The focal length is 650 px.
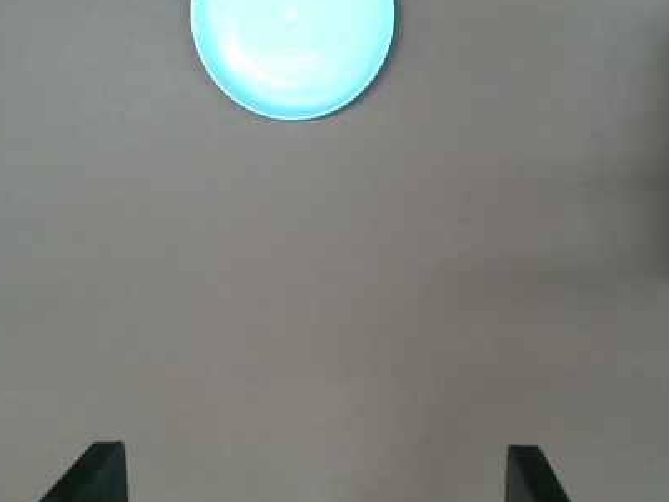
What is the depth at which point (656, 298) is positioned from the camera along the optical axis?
2.025 feet

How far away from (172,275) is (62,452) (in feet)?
0.81

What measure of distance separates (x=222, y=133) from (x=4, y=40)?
0.23 meters

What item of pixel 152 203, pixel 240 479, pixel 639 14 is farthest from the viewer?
pixel 240 479

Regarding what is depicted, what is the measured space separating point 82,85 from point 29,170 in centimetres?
10.4

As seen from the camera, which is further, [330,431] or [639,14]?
[330,431]

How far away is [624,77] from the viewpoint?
576 millimetres

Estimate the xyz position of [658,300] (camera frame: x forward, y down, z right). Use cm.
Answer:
(61.7, 4.8, 31.6)

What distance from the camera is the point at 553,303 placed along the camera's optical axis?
0.63 m

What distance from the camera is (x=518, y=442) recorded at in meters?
0.66

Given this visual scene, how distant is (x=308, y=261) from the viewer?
2.115 ft

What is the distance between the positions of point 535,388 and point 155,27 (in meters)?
0.51

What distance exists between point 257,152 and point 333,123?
79 mm

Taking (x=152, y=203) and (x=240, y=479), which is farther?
(x=240, y=479)

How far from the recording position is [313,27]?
589 millimetres

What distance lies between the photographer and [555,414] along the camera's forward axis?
2.144ft

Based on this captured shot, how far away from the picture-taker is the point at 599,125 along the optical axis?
0.59 meters

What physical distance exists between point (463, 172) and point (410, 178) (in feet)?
0.17

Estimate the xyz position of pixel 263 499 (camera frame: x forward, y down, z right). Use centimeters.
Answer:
(70.8, 27.1, -7.7)

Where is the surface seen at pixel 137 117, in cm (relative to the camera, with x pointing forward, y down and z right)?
(63.0, -13.0, -19.1)

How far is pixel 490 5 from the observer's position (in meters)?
0.57

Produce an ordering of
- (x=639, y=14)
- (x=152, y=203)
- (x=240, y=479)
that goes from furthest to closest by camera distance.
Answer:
(x=240, y=479)
(x=152, y=203)
(x=639, y=14)

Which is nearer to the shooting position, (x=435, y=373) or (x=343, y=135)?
(x=343, y=135)
